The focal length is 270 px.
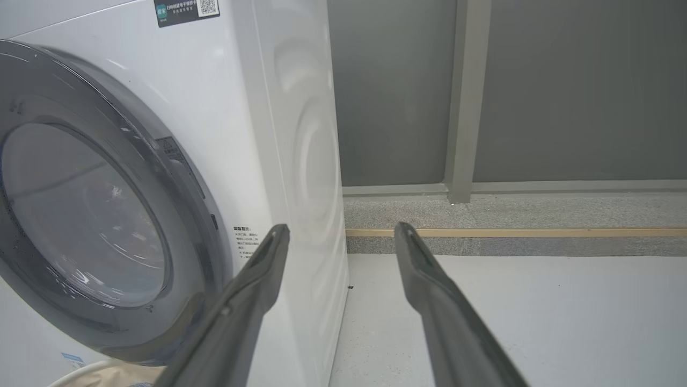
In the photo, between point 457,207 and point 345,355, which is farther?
point 457,207

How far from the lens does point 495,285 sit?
0.861 meters

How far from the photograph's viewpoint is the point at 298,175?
40.6cm

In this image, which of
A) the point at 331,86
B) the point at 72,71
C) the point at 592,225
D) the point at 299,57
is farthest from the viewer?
the point at 592,225

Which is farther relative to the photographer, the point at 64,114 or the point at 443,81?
the point at 443,81

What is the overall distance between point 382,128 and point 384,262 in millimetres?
558

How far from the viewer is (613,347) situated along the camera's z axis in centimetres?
61.9

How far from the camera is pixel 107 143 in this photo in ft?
0.941

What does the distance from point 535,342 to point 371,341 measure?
1.392ft

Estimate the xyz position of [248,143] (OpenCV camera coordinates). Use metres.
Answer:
(-0.101, -0.054, 0.289)

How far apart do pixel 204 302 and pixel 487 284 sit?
0.867 meters

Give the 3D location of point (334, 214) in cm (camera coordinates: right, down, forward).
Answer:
(-1.5, 5.5, 65.8)

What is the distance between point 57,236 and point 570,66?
5.195ft

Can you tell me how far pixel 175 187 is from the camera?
285 millimetres

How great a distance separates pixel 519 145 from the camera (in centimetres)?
111.5

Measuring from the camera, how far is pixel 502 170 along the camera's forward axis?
1165 millimetres

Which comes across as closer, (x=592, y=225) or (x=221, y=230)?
(x=221, y=230)

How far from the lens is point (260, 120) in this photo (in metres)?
0.296

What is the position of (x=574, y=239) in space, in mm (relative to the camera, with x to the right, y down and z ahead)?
(840, 167, 920)

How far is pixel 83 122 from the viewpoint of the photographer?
0.920ft

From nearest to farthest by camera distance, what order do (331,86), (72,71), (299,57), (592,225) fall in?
(72,71) < (299,57) < (331,86) < (592,225)

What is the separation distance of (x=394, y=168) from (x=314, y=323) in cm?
85.0

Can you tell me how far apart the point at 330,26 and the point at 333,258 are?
0.868 metres
